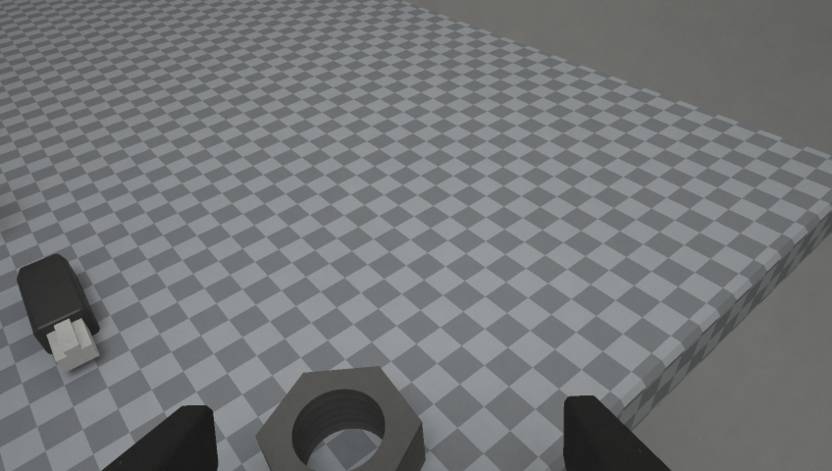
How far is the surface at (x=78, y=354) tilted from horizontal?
90°
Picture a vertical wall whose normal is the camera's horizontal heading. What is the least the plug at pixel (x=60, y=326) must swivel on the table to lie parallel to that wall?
53°
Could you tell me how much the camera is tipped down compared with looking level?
40°
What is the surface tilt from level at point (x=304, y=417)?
90°
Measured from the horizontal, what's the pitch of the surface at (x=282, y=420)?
0°
